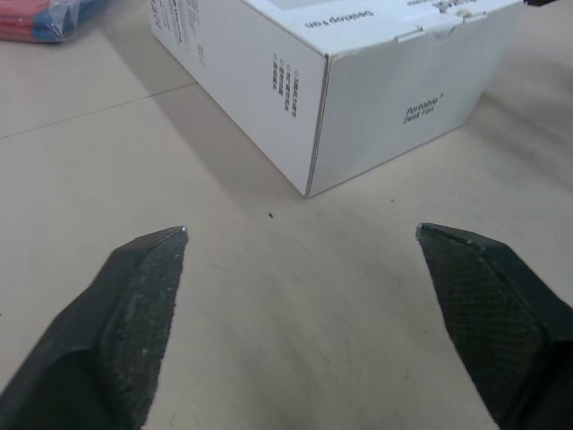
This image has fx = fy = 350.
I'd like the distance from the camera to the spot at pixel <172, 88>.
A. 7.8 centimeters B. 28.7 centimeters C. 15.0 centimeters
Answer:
B. 28.7 centimeters
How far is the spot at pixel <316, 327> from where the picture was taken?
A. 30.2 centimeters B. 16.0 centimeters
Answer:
B. 16.0 centimeters
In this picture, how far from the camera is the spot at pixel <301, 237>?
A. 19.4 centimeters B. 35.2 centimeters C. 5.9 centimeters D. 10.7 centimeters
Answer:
A. 19.4 centimeters
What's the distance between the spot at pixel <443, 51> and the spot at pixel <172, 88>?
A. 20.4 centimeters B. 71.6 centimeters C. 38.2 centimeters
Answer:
A. 20.4 centimeters
